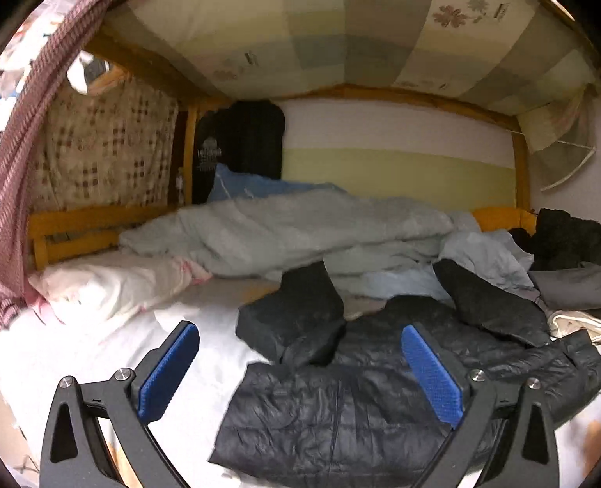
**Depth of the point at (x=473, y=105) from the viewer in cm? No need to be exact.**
88

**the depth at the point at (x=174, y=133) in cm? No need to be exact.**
104

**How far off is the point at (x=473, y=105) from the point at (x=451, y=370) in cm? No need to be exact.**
144

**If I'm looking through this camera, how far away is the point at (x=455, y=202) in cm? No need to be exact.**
106

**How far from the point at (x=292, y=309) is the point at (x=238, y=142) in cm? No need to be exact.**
100

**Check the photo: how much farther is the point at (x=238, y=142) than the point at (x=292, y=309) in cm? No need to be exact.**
70

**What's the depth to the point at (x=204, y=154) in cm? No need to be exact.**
114

